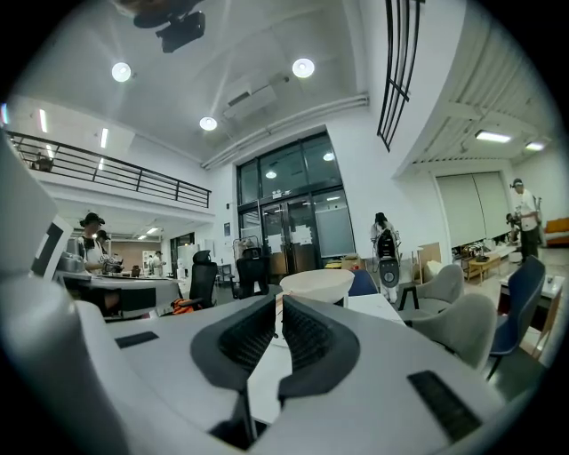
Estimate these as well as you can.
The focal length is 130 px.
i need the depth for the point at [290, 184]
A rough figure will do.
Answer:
3.79m
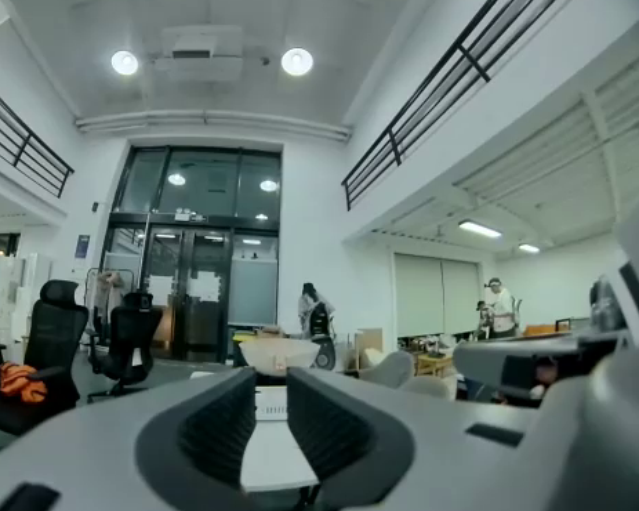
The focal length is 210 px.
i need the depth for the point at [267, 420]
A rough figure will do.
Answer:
0.46m
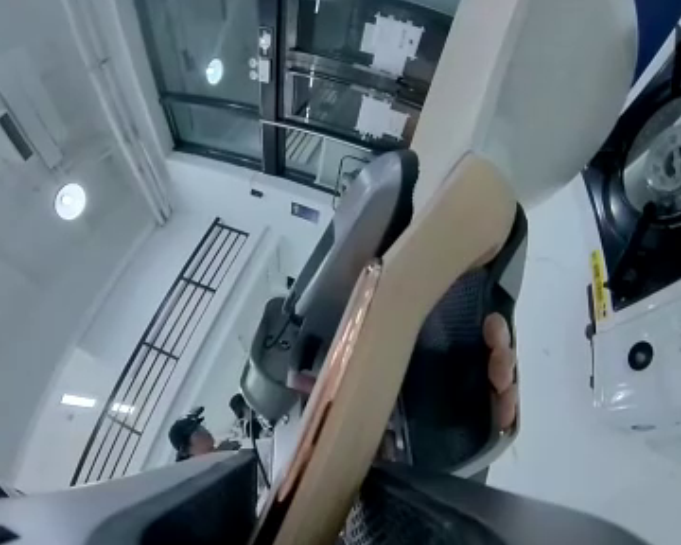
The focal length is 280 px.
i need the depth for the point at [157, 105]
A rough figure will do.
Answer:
3.41m
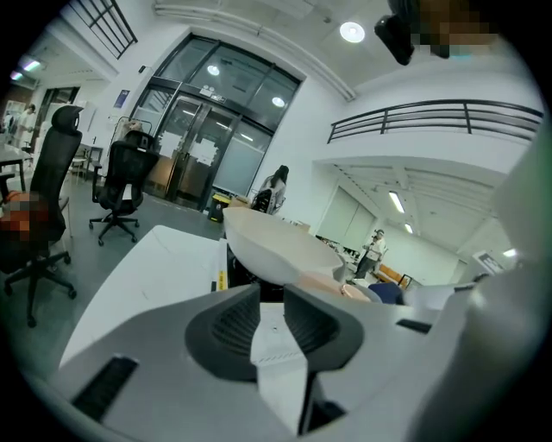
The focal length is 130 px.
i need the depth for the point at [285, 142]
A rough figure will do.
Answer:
2.68m
